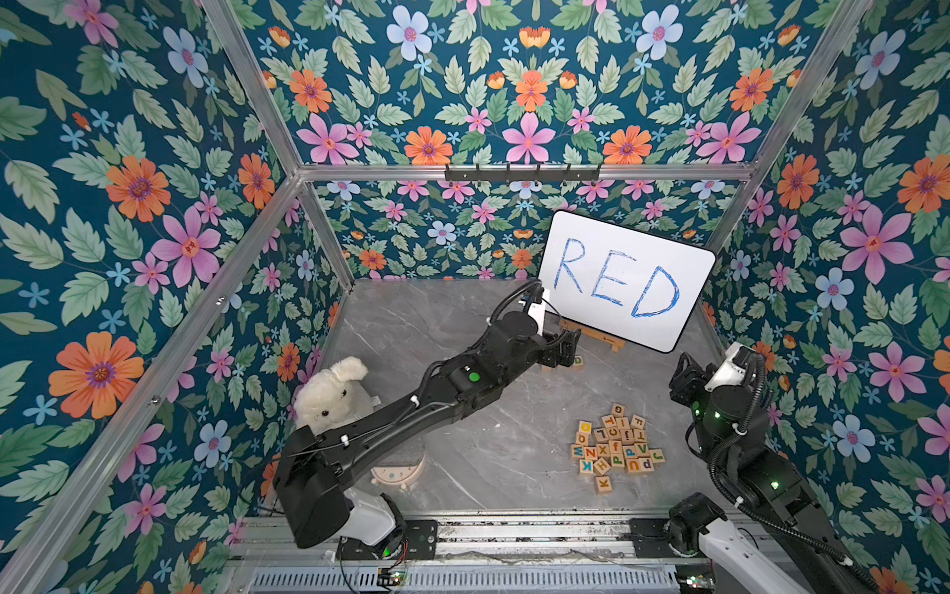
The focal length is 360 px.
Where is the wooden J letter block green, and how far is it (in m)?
(657, 456), 0.839 m
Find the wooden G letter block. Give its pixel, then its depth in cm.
(618, 410), 90.6 cm
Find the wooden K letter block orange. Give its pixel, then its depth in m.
(602, 481), 0.801 m
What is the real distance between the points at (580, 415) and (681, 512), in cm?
31.3
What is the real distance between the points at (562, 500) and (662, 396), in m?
0.388
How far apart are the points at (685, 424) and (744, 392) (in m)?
0.456
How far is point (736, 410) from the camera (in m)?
0.482
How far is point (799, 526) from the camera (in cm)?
45.0
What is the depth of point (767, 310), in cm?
94.3
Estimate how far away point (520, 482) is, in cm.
83.1
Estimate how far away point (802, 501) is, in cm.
46.5
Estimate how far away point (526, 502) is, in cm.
80.7
